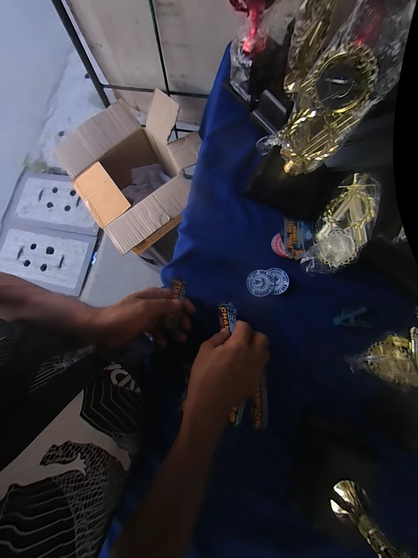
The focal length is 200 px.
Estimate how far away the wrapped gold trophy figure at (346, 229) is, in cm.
33.4
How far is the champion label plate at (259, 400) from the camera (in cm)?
31.3
